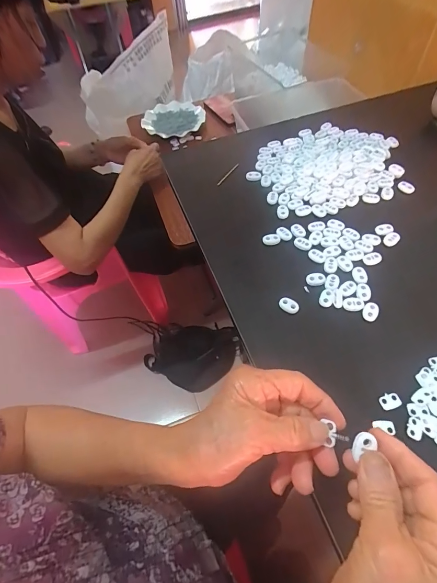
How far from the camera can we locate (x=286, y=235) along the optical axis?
0.41 m

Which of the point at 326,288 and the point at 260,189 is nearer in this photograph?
the point at 326,288

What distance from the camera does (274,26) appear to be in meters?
1.30

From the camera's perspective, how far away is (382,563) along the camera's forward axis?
16.6cm

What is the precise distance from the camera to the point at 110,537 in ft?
0.91

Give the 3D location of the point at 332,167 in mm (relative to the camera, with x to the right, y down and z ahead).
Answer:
(166, -181, 464)

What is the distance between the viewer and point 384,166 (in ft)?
1.54

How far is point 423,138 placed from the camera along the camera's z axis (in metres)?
0.56

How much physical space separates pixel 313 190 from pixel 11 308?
2.11 metres

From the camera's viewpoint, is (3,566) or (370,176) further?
(370,176)

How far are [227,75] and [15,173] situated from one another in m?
1.01

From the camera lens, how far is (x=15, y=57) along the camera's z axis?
591 millimetres

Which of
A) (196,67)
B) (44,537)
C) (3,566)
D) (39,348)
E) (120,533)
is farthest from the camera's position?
(39,348)

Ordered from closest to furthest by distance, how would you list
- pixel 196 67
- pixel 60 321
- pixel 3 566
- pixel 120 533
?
pixel 3 566 → pixel 120 533 → pixel 60 321 → pixel 196 67

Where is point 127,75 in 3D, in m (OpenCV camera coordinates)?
(-0.375, -0.887, 1.311)

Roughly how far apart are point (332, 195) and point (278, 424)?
0.34m

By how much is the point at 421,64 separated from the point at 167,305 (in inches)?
37.09

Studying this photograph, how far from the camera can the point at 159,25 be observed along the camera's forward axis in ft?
3.88

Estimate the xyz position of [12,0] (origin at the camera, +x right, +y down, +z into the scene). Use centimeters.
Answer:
(-33.8, -47.6, 52.3)

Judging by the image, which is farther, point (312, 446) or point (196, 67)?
point (196, 67)

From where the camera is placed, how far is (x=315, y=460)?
230 millimetres

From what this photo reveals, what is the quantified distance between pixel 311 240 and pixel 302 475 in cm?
27.1

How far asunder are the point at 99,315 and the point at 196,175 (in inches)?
26.56
